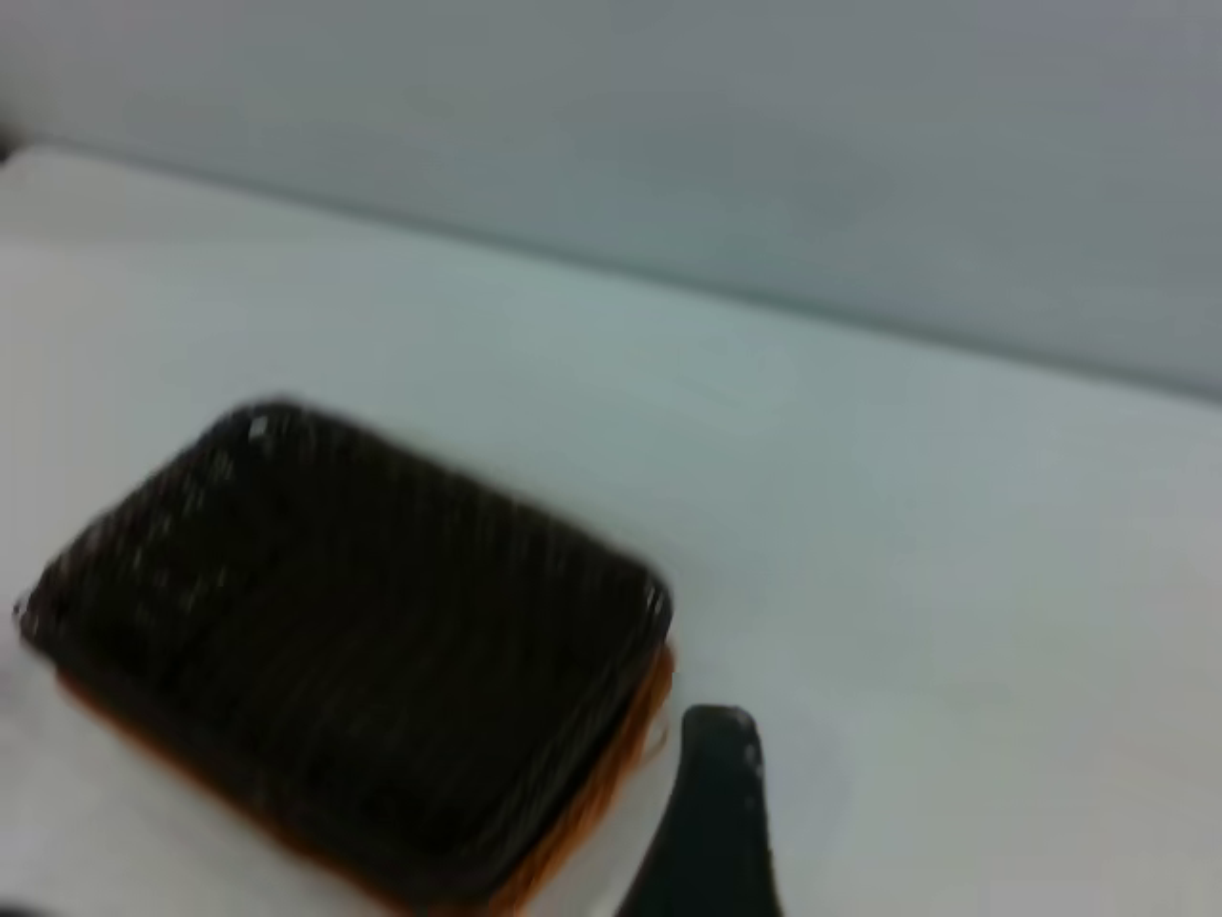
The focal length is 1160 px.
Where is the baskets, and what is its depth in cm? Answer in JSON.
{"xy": [346, 652], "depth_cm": 69.1}
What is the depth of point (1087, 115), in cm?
68.1
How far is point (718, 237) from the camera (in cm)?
85.9
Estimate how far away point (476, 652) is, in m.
0.685
